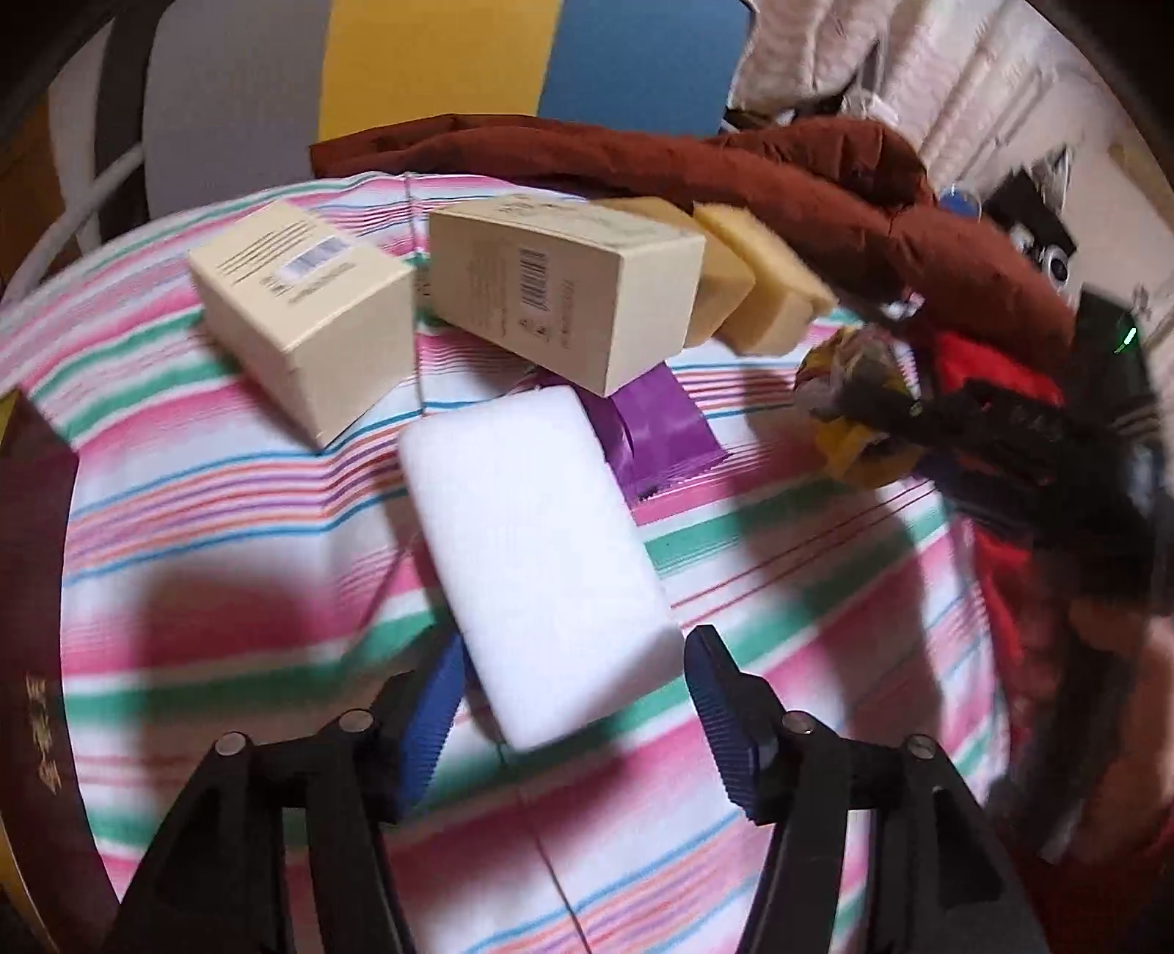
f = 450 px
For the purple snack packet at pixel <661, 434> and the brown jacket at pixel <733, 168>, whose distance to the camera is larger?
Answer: the brown jacket
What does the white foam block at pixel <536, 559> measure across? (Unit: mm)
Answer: about 56 millimetres
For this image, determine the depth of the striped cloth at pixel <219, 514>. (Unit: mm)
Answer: about 122 millimetres
